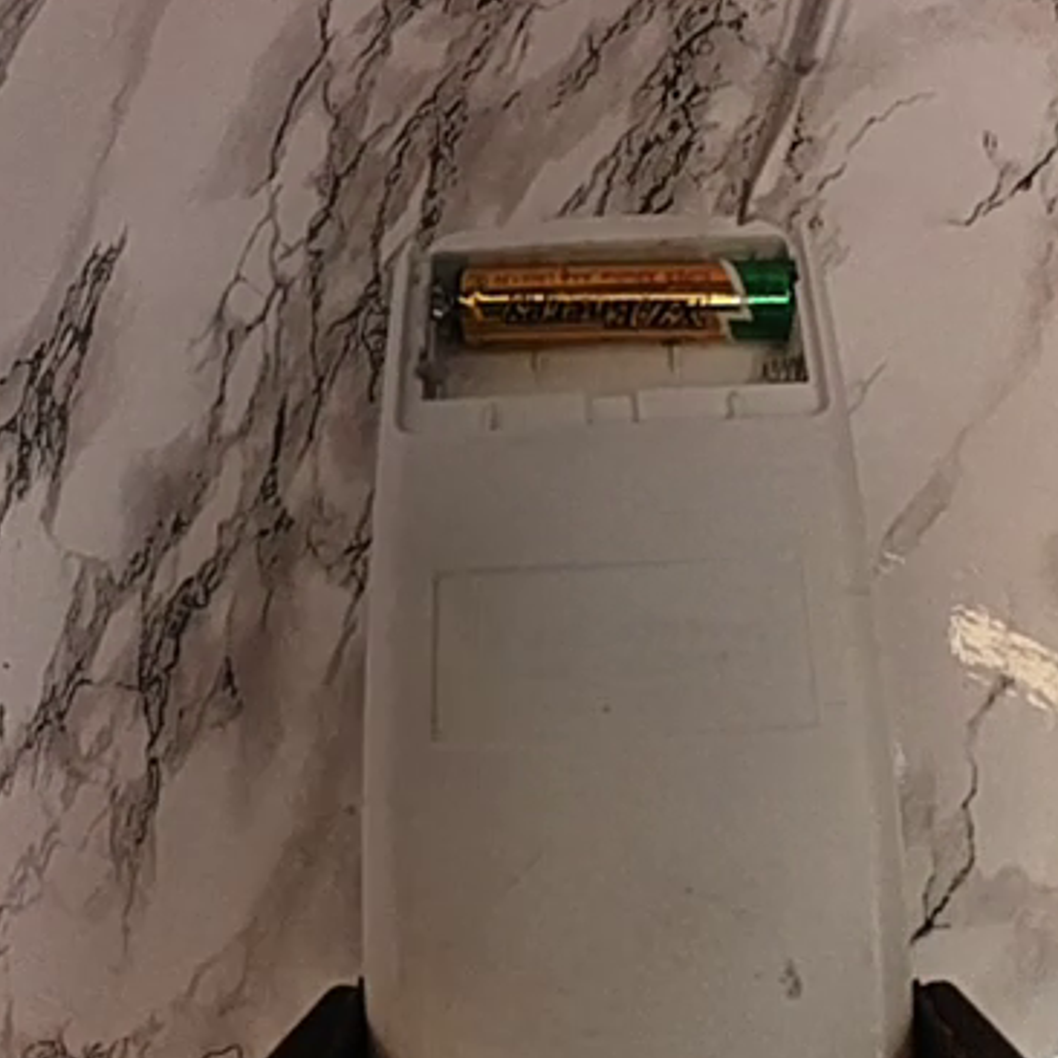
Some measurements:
The estimated length of the battery near (599,302) is 4.2 centimetres.
The z-distance from the camera to the battery near (599,302) is 11.7 centimetres.
